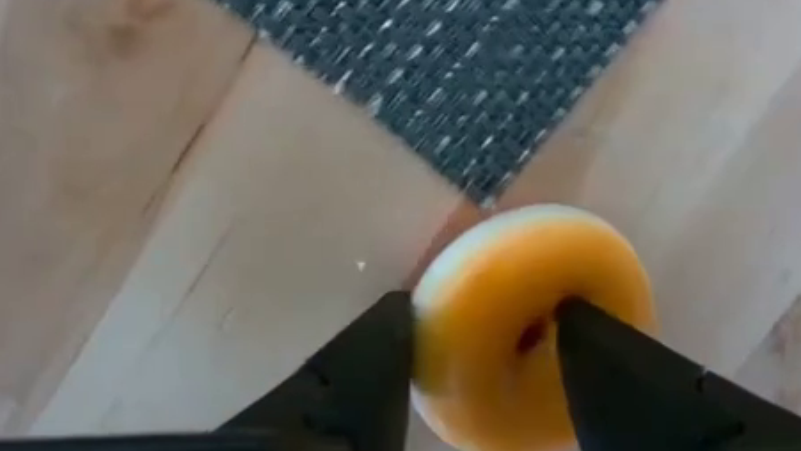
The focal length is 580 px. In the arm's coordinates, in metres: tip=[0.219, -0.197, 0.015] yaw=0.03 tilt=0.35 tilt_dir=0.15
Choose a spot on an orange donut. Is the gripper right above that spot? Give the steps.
Orange donut: at (528, 327)
Going straight down, the gripper lands at: (493, 321)
Offset right in the picture ≈ 0.005 m
Offset up in the picture ≈ 0.001 m
Picture right, in the arm's axes = (cos(yaw), sin(yaw)) = (cos(0.03), sin(0.03)) = (1.000, 0.030)
Picture up, in the arm's axes = (-sin(yaw), cos(yaw)) = (-0.030, 1.000)
Move = offset right × picture right + offset up × picture up = 0.005 × (1.000, 0.030) + 0.001 × (-0.030, 1.000) = (0.005, 0.001) m
Target = tip + move = (0.219, -0.197) + (0.005, 0.001) = (0.224, -0.196) m
Length of the move = √(0.005² + 0.001²) = 0.005 m
Lined up (within 0.02 m)? 0.005 < 0.02, so yes
